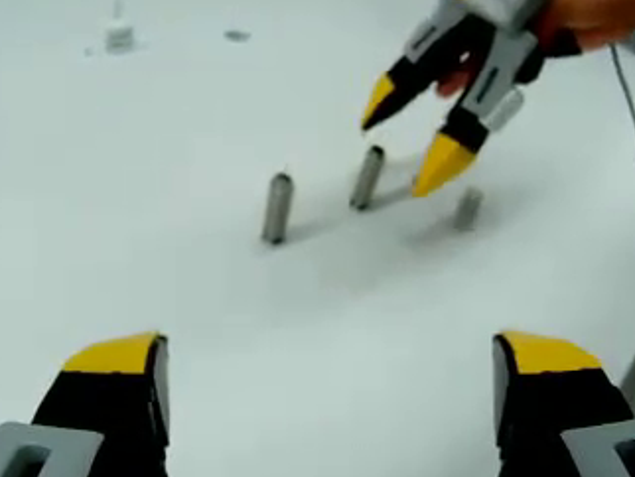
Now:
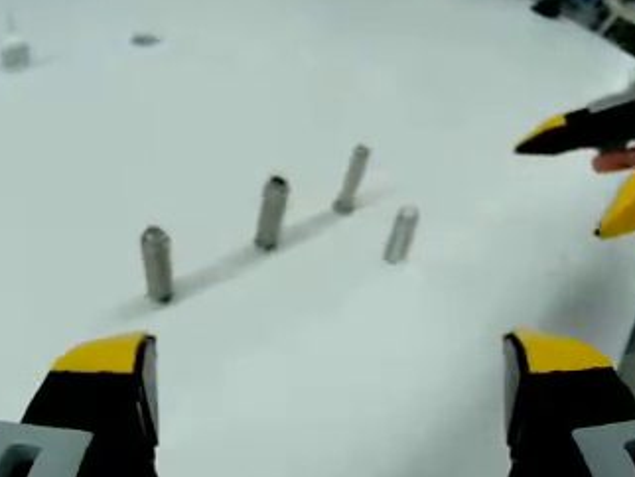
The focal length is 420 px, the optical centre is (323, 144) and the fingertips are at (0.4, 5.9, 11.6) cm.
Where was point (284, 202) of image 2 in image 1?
[380, 168]
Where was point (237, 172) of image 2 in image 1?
[330, 148]
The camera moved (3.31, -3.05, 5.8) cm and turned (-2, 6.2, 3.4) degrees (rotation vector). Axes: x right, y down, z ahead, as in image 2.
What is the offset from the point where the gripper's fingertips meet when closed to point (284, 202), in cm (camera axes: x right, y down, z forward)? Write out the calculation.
Same point in image 1: (380, 168)
Lens distortion: small
Without the rotation = (380, 168) rotated by (2, -6.2, -3.4) degrees = (335, 151)
Disparity in x = 335 - 284 = 51 px
Pixels from centre = 335 - 323 = 12 px
Depth = (focal length × move right - pixels from centre × move ahead) / disparity = (420 × 3.31 - 12 × 5.8) / 51 = (1390.2 - 69.6) / 51 = 1320.6 / 51 = 25.9 cm
Right of the camera = (x - centre x) × depth / focal length = (284 - 323) × 25.9 / 420 = -2.4 cm
Down from the camera = (y - centre y) × depth / focal length = (202 - 144) × 25.9 / 420 = 3.6 cm
Offset = (right, down, depth) - fingertips = (-2.4, 3.6, 25.9) - (0.4, 5.9, 11.6) = (-2.8, -2.3, 14.3) cm
Between the fingers? no
